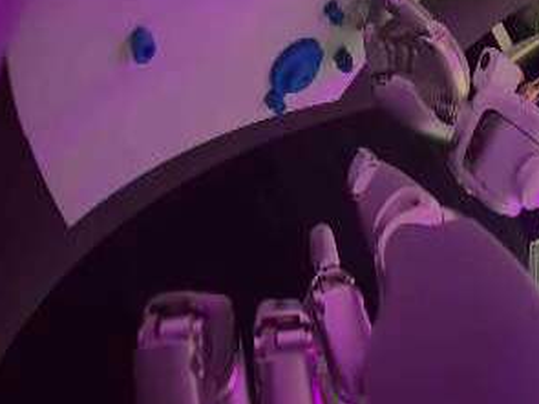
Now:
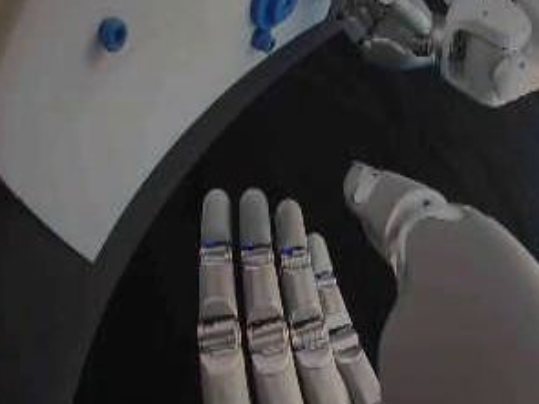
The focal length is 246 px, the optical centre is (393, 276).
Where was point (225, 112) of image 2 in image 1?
[227, 149]
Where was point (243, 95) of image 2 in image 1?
[247, 141]
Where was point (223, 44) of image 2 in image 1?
[240, 91]
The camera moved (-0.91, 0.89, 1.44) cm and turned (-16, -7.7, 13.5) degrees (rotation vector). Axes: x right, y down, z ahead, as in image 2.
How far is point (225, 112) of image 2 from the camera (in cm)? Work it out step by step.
Match in image 1: (227, 149)
Lens distortion: too large to triangulate
Depth ≈ 24.2 cm
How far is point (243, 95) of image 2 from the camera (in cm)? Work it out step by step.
Match in image 1: (247, 141)
Lens distortion: too large to triangulate
Depth ≈ 26.1 cm
